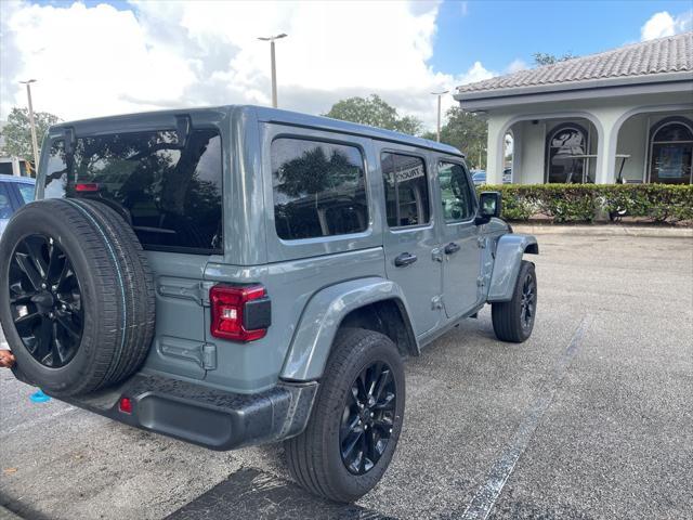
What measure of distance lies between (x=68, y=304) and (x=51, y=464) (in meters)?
1.32

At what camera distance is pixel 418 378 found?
4.32 m

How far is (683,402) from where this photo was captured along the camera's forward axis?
3.80 m

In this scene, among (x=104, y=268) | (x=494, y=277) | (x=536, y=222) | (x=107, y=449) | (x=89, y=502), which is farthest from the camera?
(x=536, y=222)

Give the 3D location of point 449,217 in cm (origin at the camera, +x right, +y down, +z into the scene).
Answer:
(76, -32, 398)

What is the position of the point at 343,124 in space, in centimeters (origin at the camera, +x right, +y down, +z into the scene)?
(-1, -72, 287)

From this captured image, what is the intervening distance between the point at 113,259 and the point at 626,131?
17.2 m

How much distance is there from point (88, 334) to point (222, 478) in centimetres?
121

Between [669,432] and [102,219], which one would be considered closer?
[102,219]

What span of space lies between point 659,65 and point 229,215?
14594 mm

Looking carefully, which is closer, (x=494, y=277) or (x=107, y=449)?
(x=107, y=449)

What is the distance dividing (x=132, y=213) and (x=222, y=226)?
2.01ft

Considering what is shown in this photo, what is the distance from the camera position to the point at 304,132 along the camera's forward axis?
8.43 feet

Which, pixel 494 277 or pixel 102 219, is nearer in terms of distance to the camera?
pixel 102 219

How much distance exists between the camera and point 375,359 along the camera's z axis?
8.95ft

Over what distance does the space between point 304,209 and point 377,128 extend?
877mm

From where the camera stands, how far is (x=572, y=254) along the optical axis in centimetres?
1047

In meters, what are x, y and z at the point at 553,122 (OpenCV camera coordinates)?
(6.43, -4.25, 16.69)

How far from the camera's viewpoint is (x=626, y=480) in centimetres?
284

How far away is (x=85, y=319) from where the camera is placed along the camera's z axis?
2.20 meters

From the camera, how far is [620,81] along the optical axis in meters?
13.2

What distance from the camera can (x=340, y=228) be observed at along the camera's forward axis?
2756 mm

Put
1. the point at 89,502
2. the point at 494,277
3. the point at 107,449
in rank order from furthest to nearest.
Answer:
the point at 494,277, the point at 107,449, the point at 89,502
